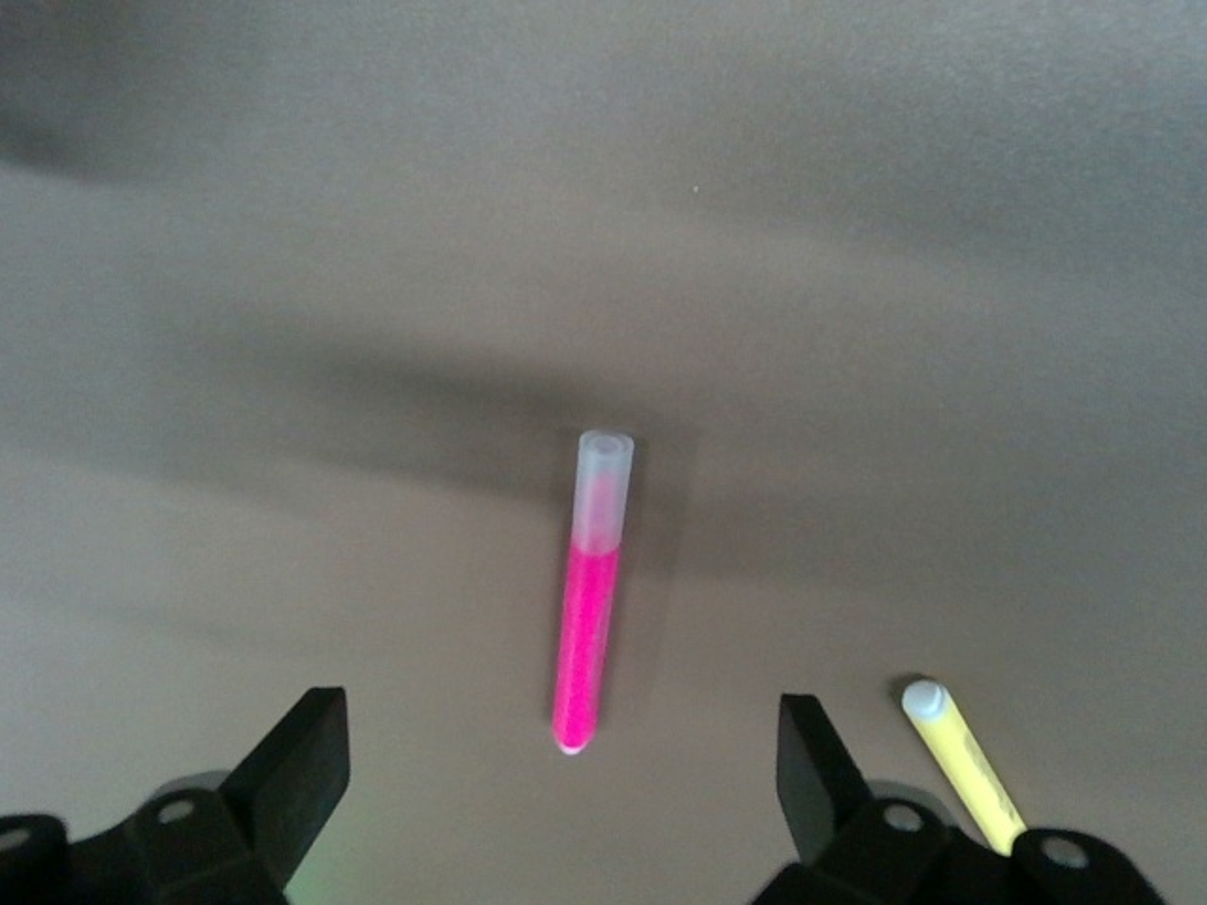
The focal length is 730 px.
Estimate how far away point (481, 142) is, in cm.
17.2
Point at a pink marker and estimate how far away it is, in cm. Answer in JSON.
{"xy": [606, 453], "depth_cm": 20.6}
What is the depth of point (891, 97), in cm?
15.9
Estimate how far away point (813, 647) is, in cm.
24.8
